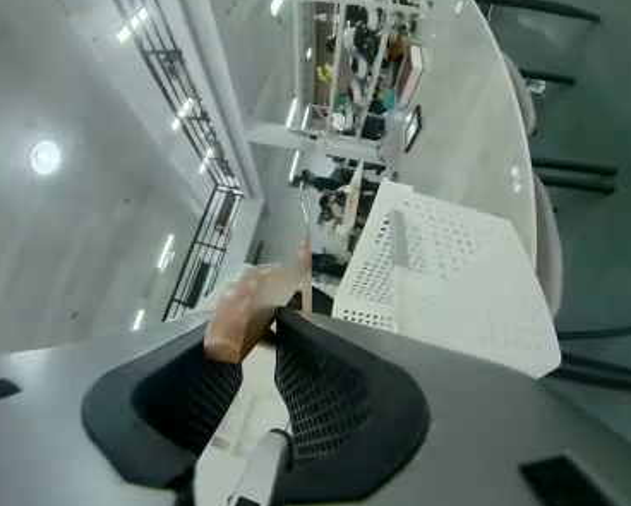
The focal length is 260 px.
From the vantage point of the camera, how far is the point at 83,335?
14.832ft

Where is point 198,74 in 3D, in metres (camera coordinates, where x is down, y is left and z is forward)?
(-2.056, 1.327, 2.340)

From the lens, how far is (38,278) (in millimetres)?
3249

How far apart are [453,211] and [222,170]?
5.743 metres

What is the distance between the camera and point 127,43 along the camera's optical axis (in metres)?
2.794

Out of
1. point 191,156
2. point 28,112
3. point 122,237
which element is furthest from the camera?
point 191,156

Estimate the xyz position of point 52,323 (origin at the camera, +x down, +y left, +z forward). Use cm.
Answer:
(181.0, 506.0, 370.9)

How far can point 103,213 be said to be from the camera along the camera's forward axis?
14.264 ft

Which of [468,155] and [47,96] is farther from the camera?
[47,96]

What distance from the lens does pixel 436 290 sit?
25.5 cm

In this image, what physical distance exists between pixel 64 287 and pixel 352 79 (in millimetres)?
6268

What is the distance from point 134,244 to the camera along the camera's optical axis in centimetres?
542.3

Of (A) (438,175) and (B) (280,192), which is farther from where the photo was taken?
(B) (280,192)

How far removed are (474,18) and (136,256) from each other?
276.93 inches

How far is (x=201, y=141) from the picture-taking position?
14.247 feet

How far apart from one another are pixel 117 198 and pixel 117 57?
9.949ft

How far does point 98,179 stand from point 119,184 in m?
0.563

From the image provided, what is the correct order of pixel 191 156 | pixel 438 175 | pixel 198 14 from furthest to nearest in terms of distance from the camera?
pixel 191 156, pixel 198 14, pixel 438 175

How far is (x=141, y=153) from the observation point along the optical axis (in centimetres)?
471.5

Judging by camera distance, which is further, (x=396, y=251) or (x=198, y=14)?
(x=198, y=14)

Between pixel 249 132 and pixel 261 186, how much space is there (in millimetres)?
1929

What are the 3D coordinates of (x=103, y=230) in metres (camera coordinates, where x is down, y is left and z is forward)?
(-0.249, 4.485, 4.463)

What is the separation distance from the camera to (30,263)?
300.7 centimetres
